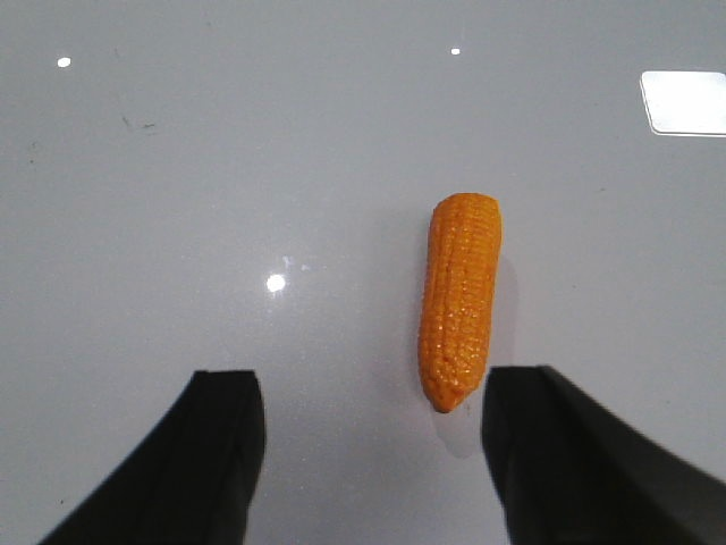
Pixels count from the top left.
Prompt: Could you figure out which of the surface at 109,237 and the surface at 335,425 is farther away?
Response: surface at 109,237

Prompt: Depth reading at the surface at 604,457 (mm)?
Response: 81

Prompt: quick q: the surface at 168,437 farther from cam than the surface at 53,523?
Response: no

Prompt: Camera distance of the surface at 279,476 (mm)?
Response: 301

Prompt: Distance of the surface at 626,452 from the lens (mm)?
Response: 80

Prompt: Using depth, how far is the surface at 279,476 from the surface at 604,457 (mm)?
Response: 250

